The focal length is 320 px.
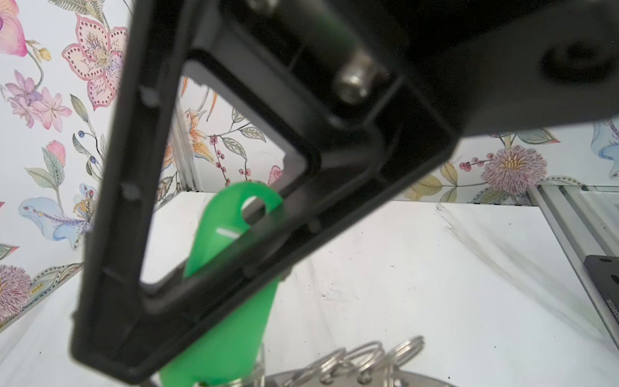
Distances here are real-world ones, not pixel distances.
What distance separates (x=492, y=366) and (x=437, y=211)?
287 millimetres

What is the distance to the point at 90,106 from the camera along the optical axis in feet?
1.86

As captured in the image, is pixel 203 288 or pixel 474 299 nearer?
pixel 203 288

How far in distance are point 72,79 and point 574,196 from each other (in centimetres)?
87.0

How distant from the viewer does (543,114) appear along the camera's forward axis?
58 mm

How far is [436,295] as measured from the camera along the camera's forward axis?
1.356 ft

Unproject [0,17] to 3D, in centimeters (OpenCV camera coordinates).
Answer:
(-45.5, -24.4, 42.9)

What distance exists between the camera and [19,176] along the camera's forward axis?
44.9 centimetres

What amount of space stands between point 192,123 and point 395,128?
2.586 feet

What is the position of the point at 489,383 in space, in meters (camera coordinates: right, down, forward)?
(0.160, 0.162, 0.311)

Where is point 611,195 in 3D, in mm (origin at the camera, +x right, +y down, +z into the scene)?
(465, 7, 589)

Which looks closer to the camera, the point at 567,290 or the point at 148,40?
the point at 148,40

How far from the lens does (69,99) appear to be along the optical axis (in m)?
0.53

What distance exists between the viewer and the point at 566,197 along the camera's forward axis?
0.60 m

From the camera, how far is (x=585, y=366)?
1.066ft

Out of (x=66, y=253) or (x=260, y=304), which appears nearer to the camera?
(x=260, y=304)

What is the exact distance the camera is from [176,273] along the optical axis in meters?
0.07

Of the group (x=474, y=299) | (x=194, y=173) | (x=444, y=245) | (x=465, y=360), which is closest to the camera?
(x=465, y=360)

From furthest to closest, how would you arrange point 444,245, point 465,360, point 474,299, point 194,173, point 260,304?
1. point 194,173
2. point 444,245
3. point 474,299
4. point 465,360
5. point 260,304

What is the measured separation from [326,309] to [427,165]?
0.36 meters

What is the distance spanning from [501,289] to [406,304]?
0.11 m

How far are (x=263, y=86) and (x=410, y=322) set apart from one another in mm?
368

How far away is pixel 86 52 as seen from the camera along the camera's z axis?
22.09 inches
